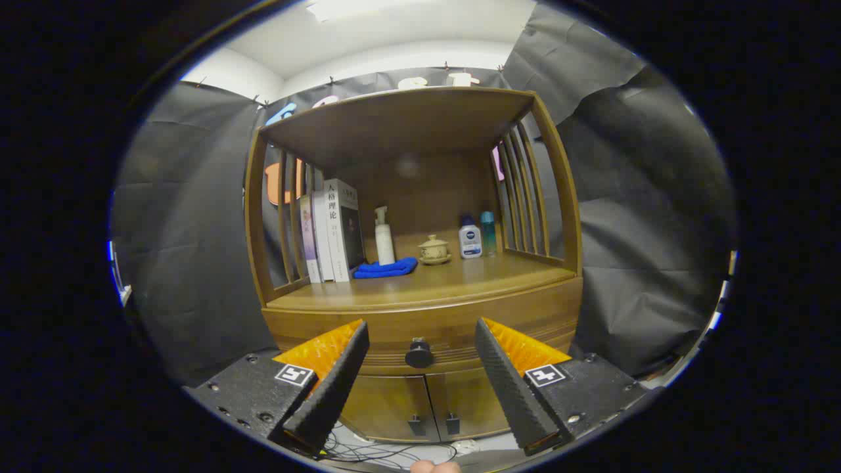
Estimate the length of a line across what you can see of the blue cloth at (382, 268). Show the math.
Real span ≈ 16.4 cm
Edge pixels: (354, 273), (416, 264)
Span in the image = √((416 - 354)² + (273 - 264)²) = 63 px
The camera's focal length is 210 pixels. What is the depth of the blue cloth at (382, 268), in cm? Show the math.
Distance from the camera = focal length · real span / span in the image = 210 · 16.4 / 63 = 54.7 cm
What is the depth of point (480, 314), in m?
0.28
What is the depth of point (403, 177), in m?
0.66
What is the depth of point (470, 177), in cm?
66.6
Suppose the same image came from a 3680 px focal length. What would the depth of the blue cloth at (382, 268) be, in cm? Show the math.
Distance from the camera = focal length · real span / span in the image = 3680 · 16.4 / 63 = 958.0 cm
